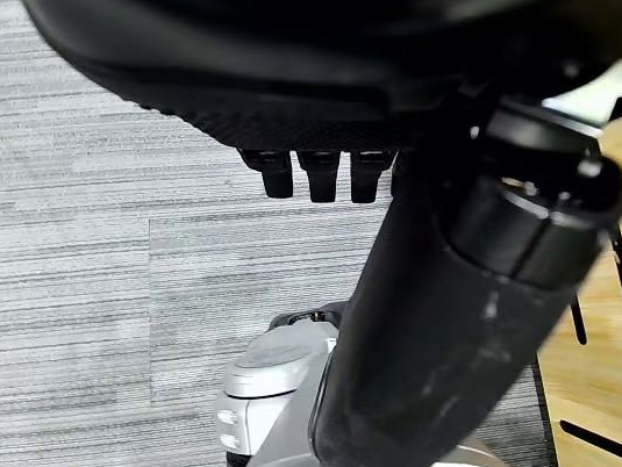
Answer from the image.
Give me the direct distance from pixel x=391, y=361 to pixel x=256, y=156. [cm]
Approximately 8.1 cm
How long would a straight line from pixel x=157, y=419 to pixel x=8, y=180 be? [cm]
Approximately 49.0 cm
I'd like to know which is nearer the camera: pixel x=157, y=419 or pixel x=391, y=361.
Pixel x=391, y=361
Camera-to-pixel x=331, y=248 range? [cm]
Approximately 63.4 cm
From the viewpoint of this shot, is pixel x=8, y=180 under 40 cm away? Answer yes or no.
No
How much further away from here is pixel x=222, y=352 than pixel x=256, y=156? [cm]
Approximately 47.5 cm
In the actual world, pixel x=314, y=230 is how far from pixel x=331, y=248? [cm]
Approximately 4.5 cm
